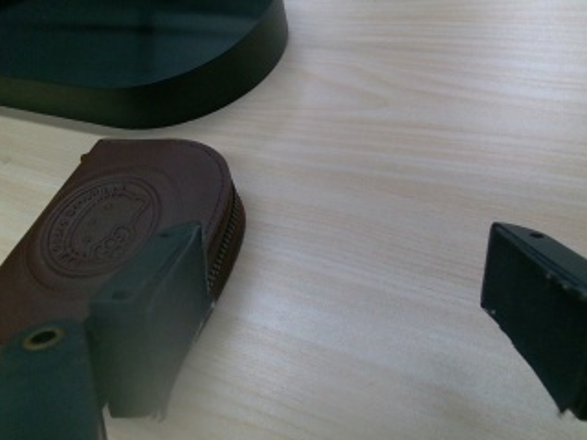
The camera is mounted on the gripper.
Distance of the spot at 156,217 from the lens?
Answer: 6 inches from the camera.
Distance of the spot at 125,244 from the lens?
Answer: 6 inches from the camera.
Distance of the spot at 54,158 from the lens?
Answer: 9 inches from the camera.
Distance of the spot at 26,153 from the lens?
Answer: 9 inches from the camera.
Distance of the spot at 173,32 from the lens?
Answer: 11 inches from the camera.
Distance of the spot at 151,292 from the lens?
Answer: 3 inches from the camera.
